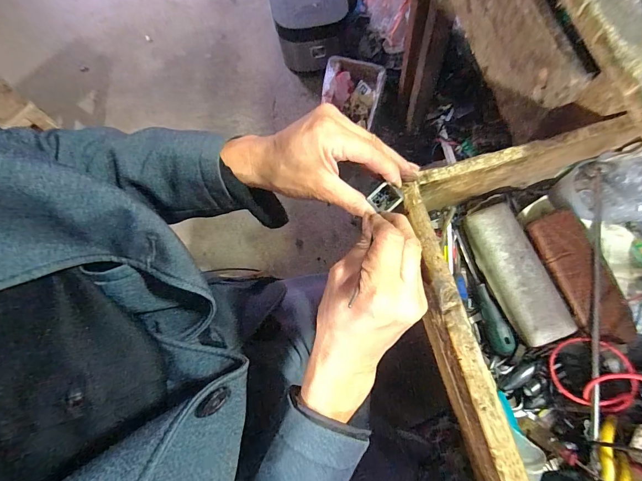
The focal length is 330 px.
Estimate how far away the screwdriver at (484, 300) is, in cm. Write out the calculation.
Edges: (455, 231), (516, 348)
Actual size parallel to the image plane: about 14.8 cm
Size in the image = sqrt((516 - 455)^2 + (348 - 231)^2) = 132 px
Depth = focal length * actual size / size in the image = 330 * 14.8 / 132 = 37.0 cm
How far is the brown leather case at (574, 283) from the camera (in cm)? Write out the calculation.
Edges: (547, 214), (620, 344)
Actual size parallel to the image plane: about 15.6 cm
Size in the image = sqrt((620 - 547)^2 + (344 - 214)^2) = 149 px
Depth = focal length * actual size / size in the image = 330 * 15.6 / 149 = 34.6 cm
